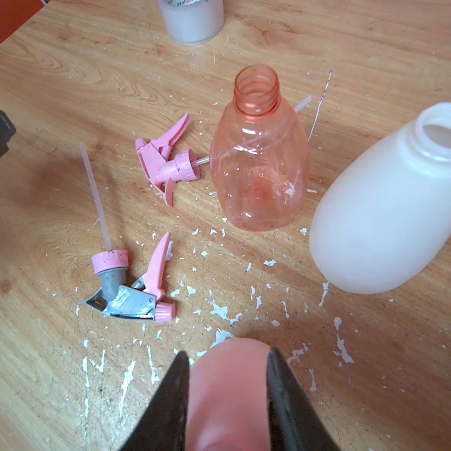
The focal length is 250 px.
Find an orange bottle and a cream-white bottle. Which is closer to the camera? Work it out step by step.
Orange bottle: at (258, 152), depth ≈ 16.7 cm
Cream-white bottle: at (388, 212), depth ≈ 12.9 cm
Depths: 12.9 < 16.7
Closer: cream-white bottle
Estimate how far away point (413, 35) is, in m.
0.34
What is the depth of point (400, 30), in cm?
34.1
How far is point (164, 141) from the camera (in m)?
0.29
